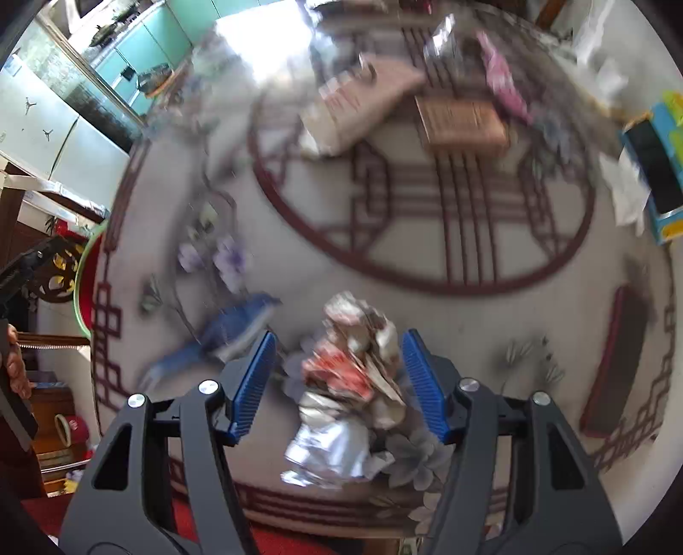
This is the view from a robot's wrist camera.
If I'm looking through this camera, how far away is the point at (434,471)?
A) 6.3 inches B) 12.4 inches
Answer: A
How much more depth does the point at (455,235) have than the point at (207,472)?
A) 6.3 inches B) 3.2 inches
Answer: A
depth of the point at (388,190)
A) 15.3 inches B) 8.6 inches
Answer: B
How far away from the viewer does the point at (454,273) sit?
A) 11.3 inches B) 7.7 inches
Answer: B
how far away is the point at (544,353) from the camera in this shot
A) 3.2 inches B) 6.7 inches
Answer: B
